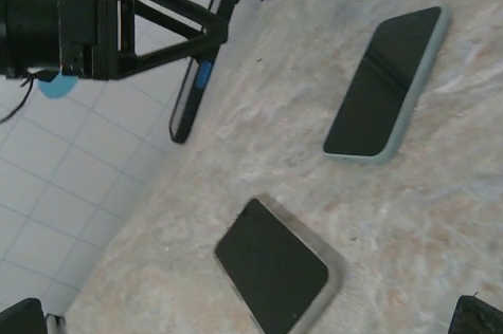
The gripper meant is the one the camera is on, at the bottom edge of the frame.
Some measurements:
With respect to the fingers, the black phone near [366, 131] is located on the right.
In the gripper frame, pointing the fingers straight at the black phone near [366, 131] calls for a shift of 98 mm to the right and 48 mm down.
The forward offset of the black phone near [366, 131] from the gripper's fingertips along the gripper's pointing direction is 248 mm.
